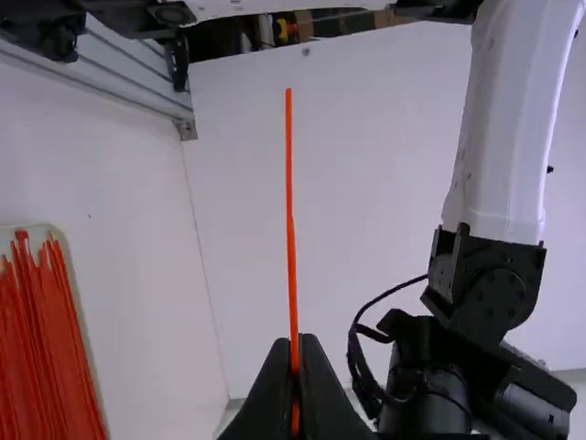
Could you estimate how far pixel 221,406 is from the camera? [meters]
0.802

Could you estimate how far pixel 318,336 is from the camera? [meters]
0.818

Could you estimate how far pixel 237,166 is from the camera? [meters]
0.774

